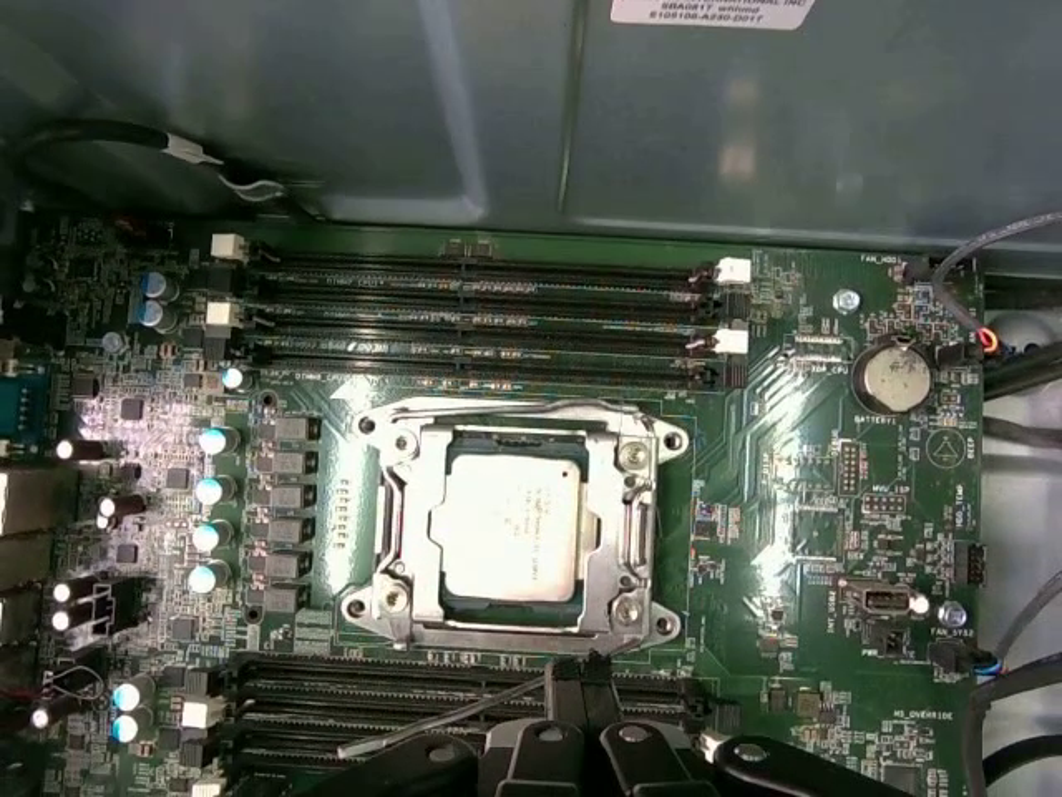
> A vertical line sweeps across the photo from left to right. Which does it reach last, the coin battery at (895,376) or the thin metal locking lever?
the coin battery
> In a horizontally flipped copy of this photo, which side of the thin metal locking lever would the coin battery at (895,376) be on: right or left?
left
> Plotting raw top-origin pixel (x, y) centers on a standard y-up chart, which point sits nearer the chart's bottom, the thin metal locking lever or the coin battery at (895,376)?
the coin battery
